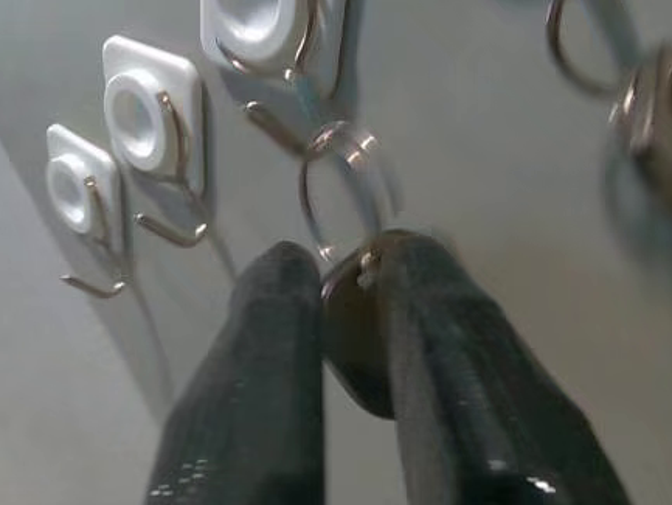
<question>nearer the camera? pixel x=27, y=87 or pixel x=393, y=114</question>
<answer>Pixel x=393, y=114.</answer>
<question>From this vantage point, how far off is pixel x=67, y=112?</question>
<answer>Approximately 0.198 m.</answer>
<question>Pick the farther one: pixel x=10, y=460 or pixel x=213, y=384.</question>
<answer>Pixel x=10, y=460 is more distant.</answer>
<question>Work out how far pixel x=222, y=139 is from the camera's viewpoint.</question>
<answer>Pixel x=222, y=139 sits about 0.153 m away.</answer>
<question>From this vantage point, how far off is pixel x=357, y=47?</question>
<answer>Depth: 0.112 m.</answer>
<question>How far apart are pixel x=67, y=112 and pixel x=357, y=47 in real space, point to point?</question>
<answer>About 0.125 m, straight-line.</answer>
